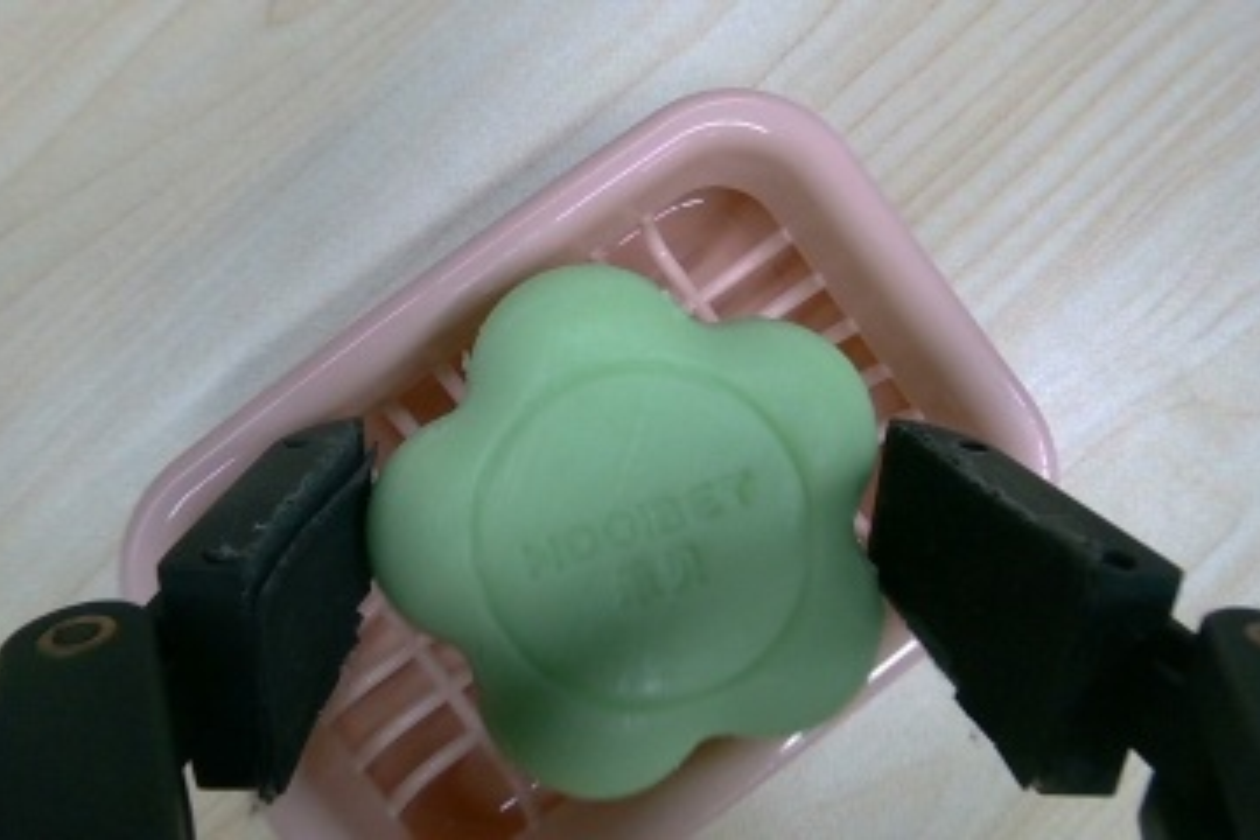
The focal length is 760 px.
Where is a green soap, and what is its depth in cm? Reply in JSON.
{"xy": [614, 544], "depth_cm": 7.5}
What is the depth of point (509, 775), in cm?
12.4
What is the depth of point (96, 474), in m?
0.137
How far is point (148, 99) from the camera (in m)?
0.136
